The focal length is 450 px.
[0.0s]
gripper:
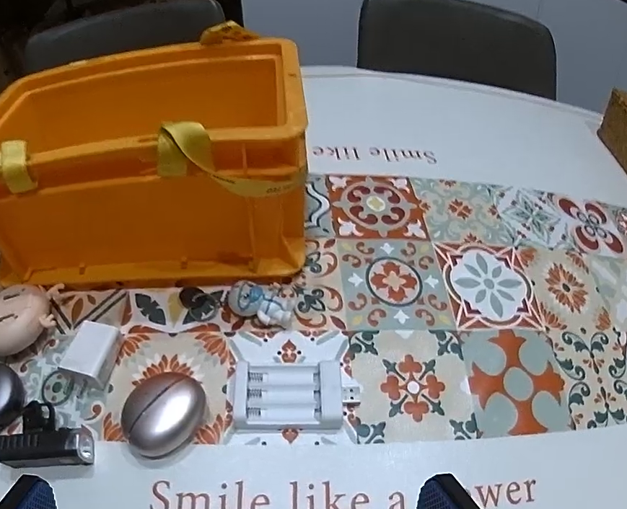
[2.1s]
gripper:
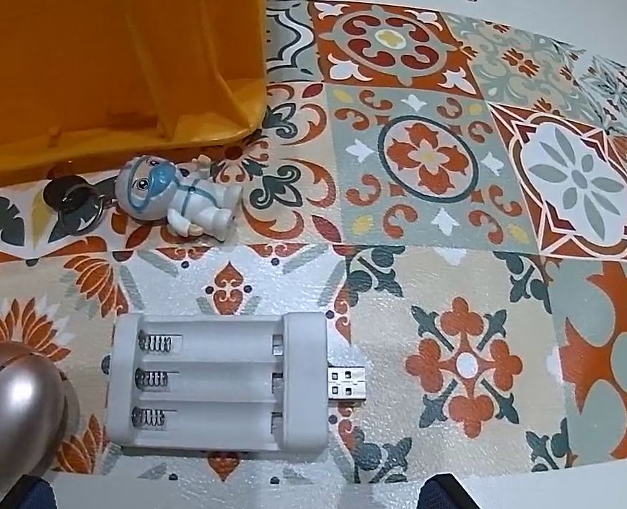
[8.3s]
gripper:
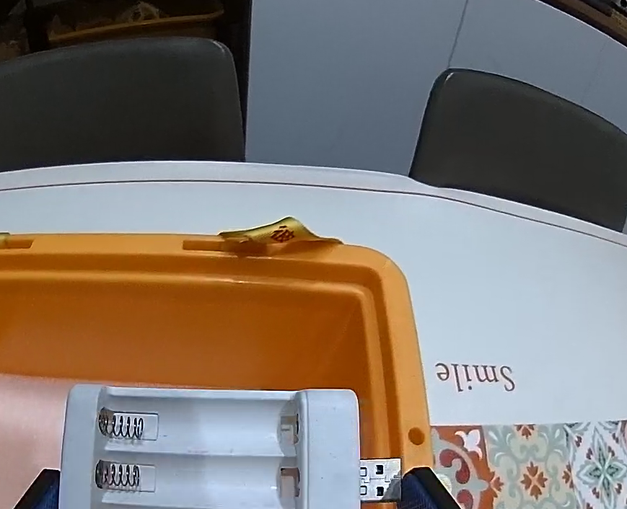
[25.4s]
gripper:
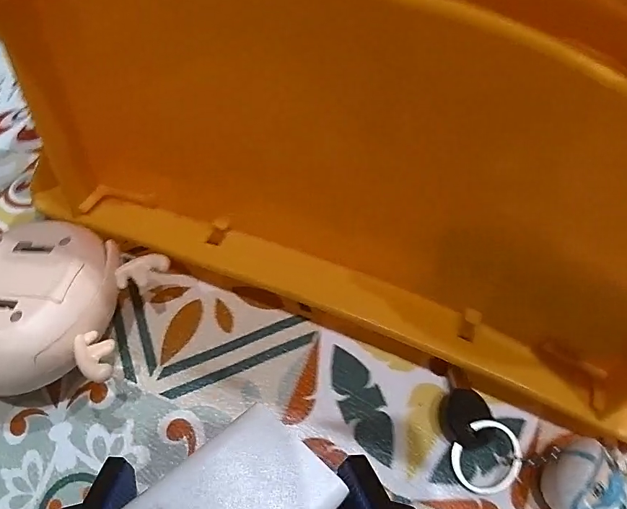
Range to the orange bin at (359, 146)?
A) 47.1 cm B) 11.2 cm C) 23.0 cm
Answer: B)
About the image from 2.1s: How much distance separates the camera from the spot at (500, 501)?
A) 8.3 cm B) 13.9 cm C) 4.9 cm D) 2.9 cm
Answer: B)
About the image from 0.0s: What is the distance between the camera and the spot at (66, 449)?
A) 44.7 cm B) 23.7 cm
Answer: B)
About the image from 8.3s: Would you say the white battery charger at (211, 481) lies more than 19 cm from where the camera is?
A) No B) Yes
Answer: A)
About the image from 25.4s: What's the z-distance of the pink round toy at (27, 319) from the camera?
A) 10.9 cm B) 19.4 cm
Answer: A)
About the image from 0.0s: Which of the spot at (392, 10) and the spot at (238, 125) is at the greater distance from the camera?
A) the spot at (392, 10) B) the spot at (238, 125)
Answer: A)
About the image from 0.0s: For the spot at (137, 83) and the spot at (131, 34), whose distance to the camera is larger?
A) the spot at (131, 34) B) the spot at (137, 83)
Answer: A)
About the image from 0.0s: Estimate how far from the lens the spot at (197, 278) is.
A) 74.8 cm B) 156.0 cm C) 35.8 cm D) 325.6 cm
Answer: C)
